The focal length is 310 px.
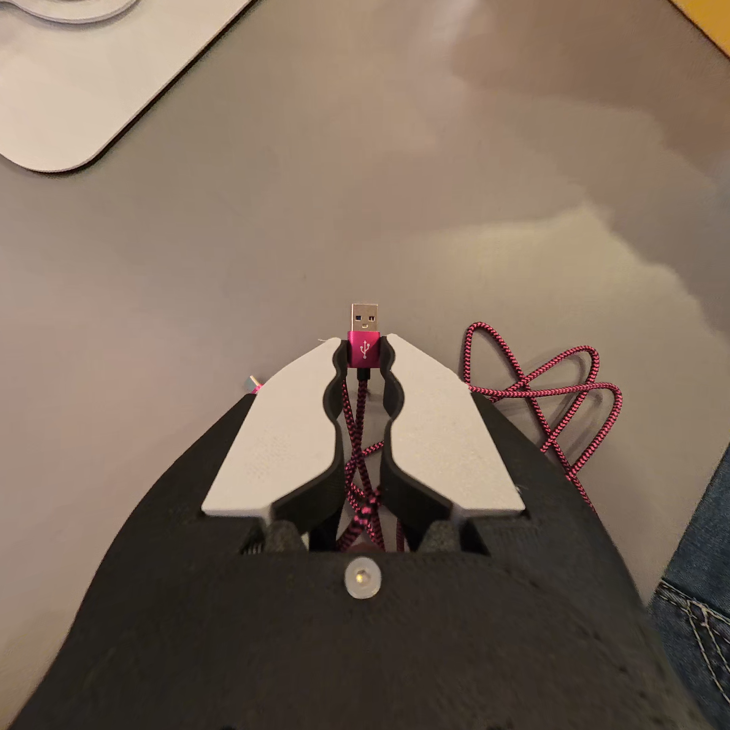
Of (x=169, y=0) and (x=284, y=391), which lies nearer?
(x=284, y=391)

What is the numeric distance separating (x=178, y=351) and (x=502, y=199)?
218 millimetres

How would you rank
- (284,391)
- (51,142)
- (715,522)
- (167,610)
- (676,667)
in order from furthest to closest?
(715,522), (676,667), (51,142), (284,391), (167,610)

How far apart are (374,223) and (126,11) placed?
189mm

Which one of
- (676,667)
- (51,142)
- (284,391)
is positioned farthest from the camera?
(676,667)

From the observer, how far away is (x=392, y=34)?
20.3 cm

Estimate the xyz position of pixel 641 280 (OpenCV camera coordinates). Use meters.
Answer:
(0.184, -0.057, 0.204)

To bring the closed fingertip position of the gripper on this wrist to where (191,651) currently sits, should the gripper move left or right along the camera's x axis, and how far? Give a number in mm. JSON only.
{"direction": "left", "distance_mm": 24}

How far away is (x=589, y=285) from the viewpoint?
19.9cm

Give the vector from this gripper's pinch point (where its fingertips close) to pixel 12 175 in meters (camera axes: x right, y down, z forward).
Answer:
(-0.190, -0.092, 0.022)

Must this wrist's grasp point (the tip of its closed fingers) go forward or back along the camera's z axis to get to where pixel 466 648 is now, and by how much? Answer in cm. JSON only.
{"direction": "back", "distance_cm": 10.1}

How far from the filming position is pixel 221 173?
0.588 ft

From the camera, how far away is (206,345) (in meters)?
0.168

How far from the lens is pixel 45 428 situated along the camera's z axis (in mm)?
154

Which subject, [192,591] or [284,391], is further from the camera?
[284,391]

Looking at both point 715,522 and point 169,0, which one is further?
point 715,522

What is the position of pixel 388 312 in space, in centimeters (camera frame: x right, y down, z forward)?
(1.4, -3.1, 18.2)

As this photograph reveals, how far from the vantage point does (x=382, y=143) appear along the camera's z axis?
19.4cm

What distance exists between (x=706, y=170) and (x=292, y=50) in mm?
298

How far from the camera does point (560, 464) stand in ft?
0.600

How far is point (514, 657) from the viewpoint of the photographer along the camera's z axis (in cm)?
4.1

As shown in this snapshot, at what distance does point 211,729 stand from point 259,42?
0.293 meters

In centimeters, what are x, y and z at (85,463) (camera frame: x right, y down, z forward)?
(-14.0, 5.0, 15.4)

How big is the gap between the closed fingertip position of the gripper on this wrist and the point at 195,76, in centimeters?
19.6

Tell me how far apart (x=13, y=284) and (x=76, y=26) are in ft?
0.503

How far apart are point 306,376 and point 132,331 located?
0.124 m

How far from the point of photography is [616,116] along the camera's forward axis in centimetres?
21.7
